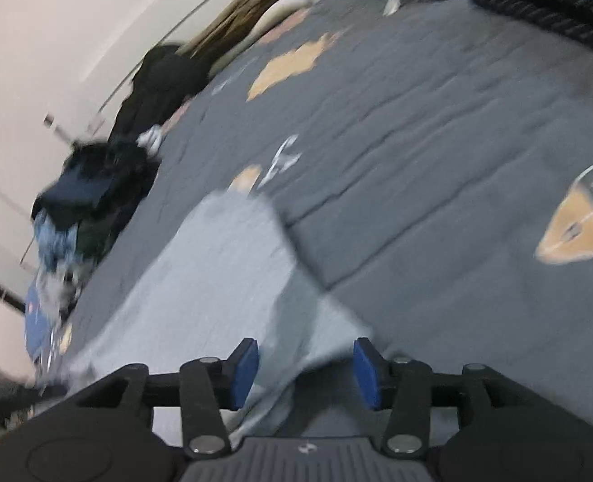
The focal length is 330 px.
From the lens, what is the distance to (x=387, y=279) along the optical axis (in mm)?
193

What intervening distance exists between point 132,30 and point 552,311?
6.049ft

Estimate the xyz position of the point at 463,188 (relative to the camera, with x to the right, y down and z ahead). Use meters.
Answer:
(0.106, -0.035, 0.194)

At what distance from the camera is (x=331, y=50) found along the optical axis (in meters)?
0.536

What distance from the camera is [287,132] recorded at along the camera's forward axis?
1.348ft

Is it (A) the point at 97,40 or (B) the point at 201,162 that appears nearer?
(B) the point at 201,162

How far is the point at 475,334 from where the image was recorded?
0.141 meters

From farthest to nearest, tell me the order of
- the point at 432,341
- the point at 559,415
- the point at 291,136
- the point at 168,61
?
the point at 168,61 > the point at 291,136 > the point at 432,341 > the point at 559,415

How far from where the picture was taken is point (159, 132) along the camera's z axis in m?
0.976

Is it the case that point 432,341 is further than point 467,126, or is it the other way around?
point 467,126

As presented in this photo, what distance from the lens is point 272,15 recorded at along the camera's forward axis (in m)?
1.102

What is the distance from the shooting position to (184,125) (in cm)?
90.8

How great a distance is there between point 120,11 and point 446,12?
1.629 m

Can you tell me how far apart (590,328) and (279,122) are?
0.433m

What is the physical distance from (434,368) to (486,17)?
39.0 centimetres

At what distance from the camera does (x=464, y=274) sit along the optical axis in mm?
163

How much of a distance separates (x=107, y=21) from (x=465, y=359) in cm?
193.6

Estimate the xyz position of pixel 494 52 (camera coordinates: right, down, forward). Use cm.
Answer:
(18.7, -18.6, 24.6)

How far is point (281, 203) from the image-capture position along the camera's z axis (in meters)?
0.317

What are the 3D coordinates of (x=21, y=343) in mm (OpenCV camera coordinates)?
(-1622, 557, 1416)

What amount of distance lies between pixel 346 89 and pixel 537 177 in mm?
284

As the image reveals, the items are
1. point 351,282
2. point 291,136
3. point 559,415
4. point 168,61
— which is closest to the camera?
point 559,415

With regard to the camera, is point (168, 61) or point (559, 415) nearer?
point (559, 415)
